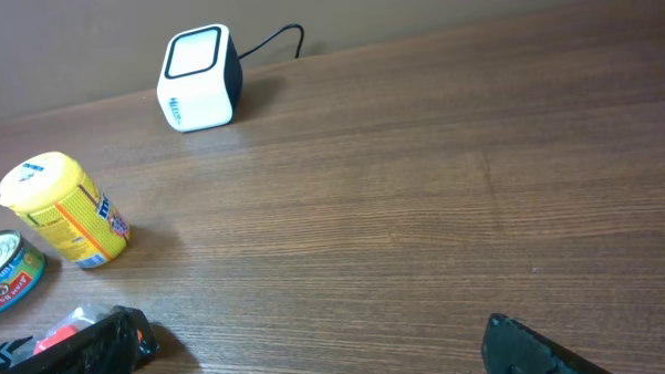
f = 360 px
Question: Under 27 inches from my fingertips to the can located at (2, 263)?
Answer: Yep

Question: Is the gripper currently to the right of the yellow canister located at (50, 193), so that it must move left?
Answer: Yep

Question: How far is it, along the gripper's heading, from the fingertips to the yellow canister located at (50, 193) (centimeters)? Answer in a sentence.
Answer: The axial distance from the jaws to the yellow canister located at (50, 193) is 16.7 centimeters.

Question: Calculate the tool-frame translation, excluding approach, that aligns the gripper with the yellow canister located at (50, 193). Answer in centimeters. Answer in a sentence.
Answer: The sideways and vertical offset from the gripper's axis to the yellow canister located at (50, 193) is 19.3 centimeters left and 3.4 centimeters down.

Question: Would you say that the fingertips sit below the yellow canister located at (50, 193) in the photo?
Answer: Yep.

